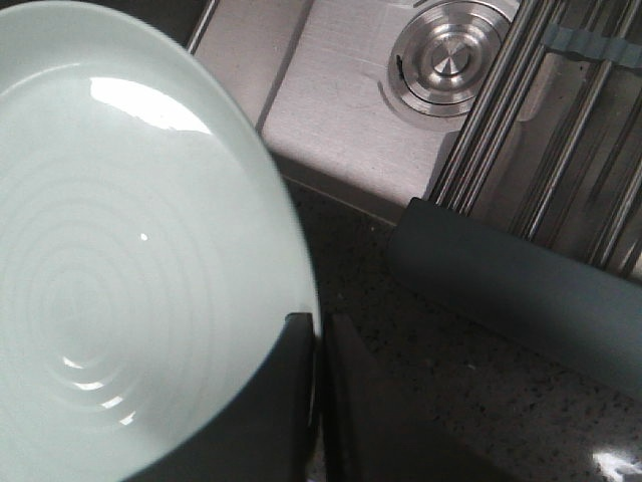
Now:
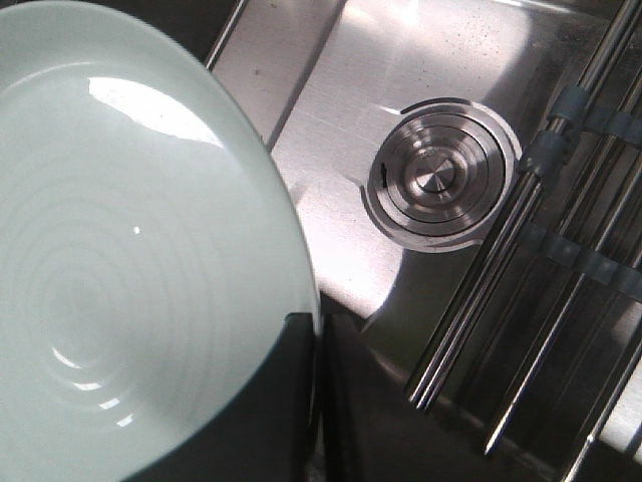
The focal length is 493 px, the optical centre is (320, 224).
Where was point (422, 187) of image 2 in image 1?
[440, 72]
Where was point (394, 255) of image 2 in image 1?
[415, 139]
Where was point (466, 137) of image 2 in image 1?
[476, 19]
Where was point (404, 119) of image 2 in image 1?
[417, 13]
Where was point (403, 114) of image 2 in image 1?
[416, 8]
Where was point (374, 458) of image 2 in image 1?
on the gripper
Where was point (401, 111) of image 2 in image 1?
[414, 5]
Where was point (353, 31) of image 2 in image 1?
out of view
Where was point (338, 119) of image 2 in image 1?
[351, 23]
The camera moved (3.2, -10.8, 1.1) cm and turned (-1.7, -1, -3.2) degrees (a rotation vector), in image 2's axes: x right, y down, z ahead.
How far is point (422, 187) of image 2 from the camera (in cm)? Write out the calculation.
Same point in image 1: (440, 72)
Lens distortion: small
Corrected for the turn = (440, 72) rotated by (1.7, 1, 3.2) degrees = (459, 62)
Shift in y = 62 - 187 = -125 px
Pixels from centre = 62 - 224 = -162 px
Depth = (focal length * move down - pixels from centre * move ahead) / shift = (493 * (-10.8) - (-162) * 1.1) / (-125) = (-5324.4 - (-178.2)) / (-125) = -5146.2 / (-125) = 41.2 cm
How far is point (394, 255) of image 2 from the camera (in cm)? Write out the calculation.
Same point in image 1: (415, 139)
Lens distortion: small
Corrected for the turn = (415, 139) rotated by (1.7, 1, 3.2) degrees = (430, 129)
Shift in y = 129 - 255 = -126 px
Pixels from centre = 129 - 224 = -95 px
Depth = (focal length * move down - pixels from centre * move ahead) / shift = (493 * (-10.8) - (-95) * 1.1) / (-126) = (-5324.4 - (-104.5)) / (-126) = -5219.9 / (-126) = 41.4 cm
